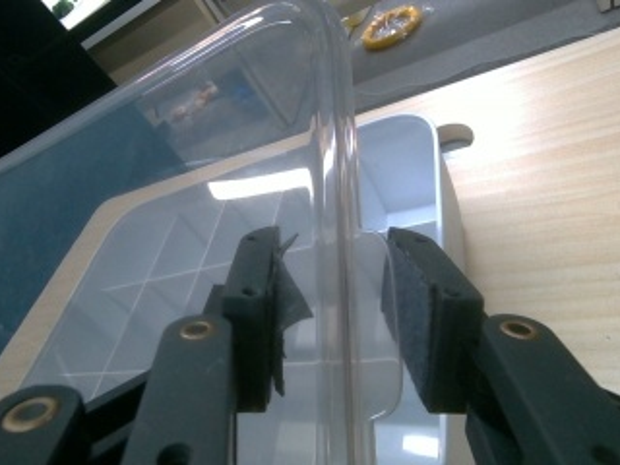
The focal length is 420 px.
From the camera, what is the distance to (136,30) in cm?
140.8

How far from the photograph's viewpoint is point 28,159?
0.235 metres

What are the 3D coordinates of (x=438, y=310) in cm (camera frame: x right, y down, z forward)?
(2.2, 1.4, 7.5)

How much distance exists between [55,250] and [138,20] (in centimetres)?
141.0

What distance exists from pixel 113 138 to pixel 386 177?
0.623 feet

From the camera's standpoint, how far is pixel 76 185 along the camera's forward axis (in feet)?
0.779

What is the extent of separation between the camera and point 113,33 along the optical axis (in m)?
1.413

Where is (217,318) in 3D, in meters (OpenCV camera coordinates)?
(-0.016, 0.015, 0.071)

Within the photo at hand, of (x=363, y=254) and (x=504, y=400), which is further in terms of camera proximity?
(x=363, y=254)

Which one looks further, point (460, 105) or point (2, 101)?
point (2, 101)

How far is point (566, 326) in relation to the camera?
0.746 feet

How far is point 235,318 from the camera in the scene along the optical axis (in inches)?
2.87

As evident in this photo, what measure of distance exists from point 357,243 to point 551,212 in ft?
0.756

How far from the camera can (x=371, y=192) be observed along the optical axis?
33.0 cm

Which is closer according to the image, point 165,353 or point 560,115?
point 165,353

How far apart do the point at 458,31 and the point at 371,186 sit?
1.659m

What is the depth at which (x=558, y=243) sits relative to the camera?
0.259 meters
